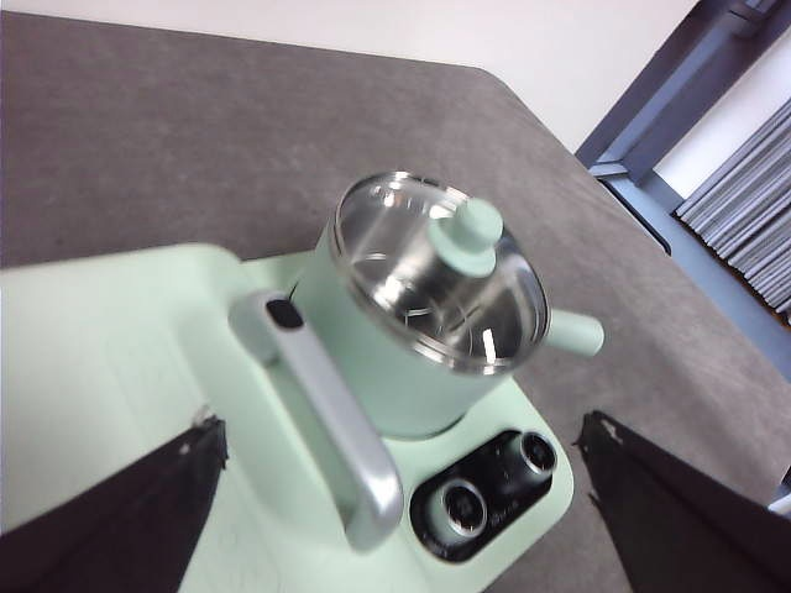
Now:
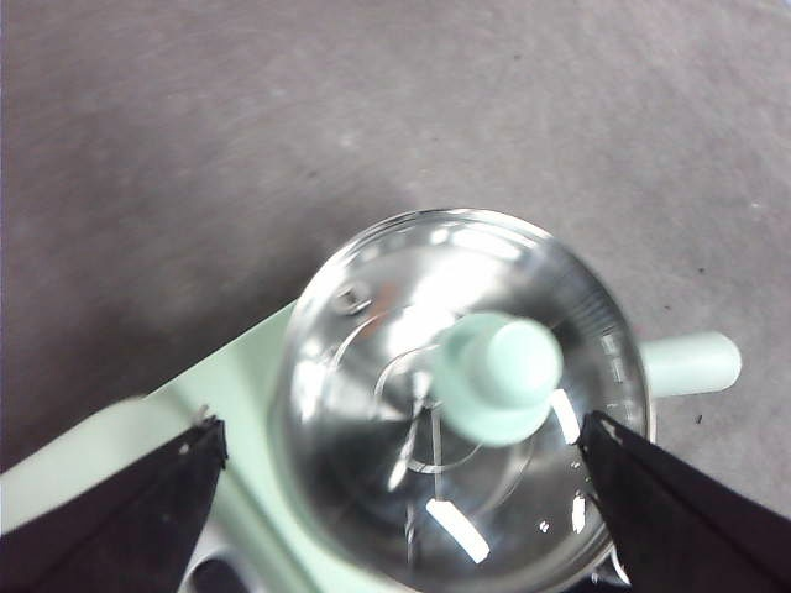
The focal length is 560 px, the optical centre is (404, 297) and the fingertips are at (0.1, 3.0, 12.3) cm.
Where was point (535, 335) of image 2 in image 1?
[488, 207]
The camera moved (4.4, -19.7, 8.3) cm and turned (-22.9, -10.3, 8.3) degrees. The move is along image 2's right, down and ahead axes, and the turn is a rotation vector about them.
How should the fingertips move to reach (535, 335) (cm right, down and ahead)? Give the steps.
Same point in image 1: (488, 207)
Lens distortion: small
Corrected for the turn = (488, 207) rotated by (22.9, 10.3, -8.3) degrees = (585, -88)
Parallax in y = -88 - 335 = -423 px
Pixels from centre = -88 - 297 = -385 px
Depth = (focal length · move down - pixels from centre · move ahead) / parallax = (560 · (-19.7) - (-385) · 8.3) / (-423) = (-11032 - (-3195.5)) / (-423) = -7836.5 / (-423) = 18.5 cm
Right of the camera = (x - centre x) · depth / focal length = (535 - 404) · 18.5 / 560 = 4.3 cm
Down from the camera = (y - centre y) · depth / focal length = (335 - 297) · 18.5 / 560 = 1.3 cm
Offset = (right, down, depth) - fingertips = (4.3, 1.3, 18.5) - (0.1, 3.0, 12.3) = (4.2, -1.7, 6.2) cm
Would closing now pinch that exact spot? no
